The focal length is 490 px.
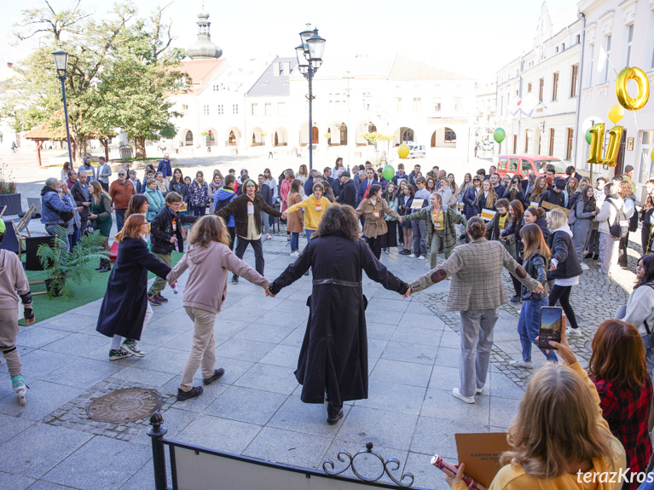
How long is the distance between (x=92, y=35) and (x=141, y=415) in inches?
1315

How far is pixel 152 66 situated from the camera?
34.2 metres

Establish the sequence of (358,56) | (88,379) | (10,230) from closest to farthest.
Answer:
(88,379), (10,230), (358,56)

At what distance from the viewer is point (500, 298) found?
15.9 ft

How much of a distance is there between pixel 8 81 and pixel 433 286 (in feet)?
119

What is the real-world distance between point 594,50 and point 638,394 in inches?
958

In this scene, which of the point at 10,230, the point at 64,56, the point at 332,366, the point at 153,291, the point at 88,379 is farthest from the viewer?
the point at 64,56

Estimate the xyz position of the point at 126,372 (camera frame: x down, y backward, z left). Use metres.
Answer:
(1.47, -5.71, 2.31)

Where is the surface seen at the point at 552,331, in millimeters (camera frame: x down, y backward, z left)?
(627, -3532, -1629)

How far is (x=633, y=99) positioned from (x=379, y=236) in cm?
654

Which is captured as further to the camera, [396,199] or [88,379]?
[396,199]

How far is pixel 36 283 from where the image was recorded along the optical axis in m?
9.05

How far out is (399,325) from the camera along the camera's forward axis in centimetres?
729

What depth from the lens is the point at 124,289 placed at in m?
5.76

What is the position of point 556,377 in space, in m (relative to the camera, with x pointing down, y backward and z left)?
(0.53, -1.95, -0.91)

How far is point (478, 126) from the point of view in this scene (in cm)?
7095

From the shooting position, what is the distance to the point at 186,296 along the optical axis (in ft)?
16.7

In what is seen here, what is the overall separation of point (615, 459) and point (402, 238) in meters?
11.0

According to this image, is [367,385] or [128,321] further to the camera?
[128,321]

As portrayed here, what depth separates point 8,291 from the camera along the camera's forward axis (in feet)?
16.2

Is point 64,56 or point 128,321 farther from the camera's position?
point 64,56

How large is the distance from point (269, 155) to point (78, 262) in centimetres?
4260

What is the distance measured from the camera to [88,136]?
110 feet
